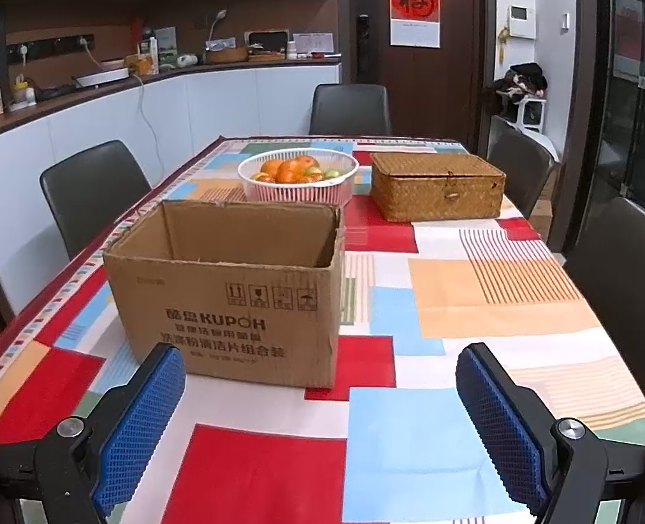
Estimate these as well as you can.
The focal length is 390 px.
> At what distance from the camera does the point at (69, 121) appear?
113.1 centimetres
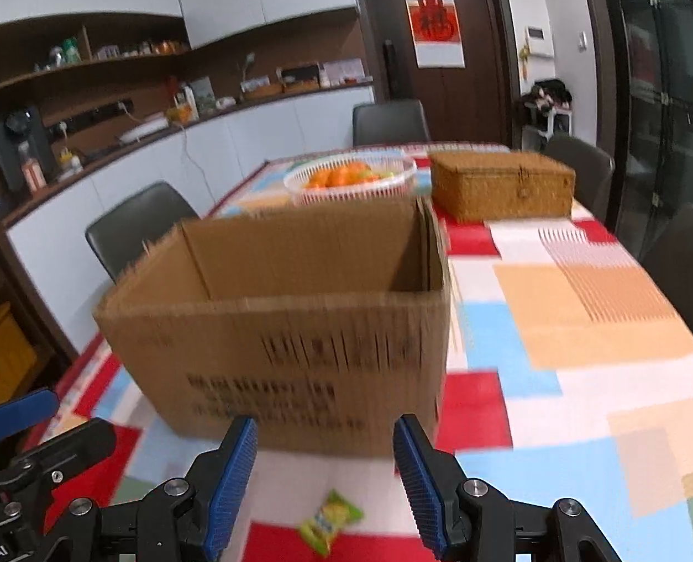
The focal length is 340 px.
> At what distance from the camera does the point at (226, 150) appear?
186.0 centimetres
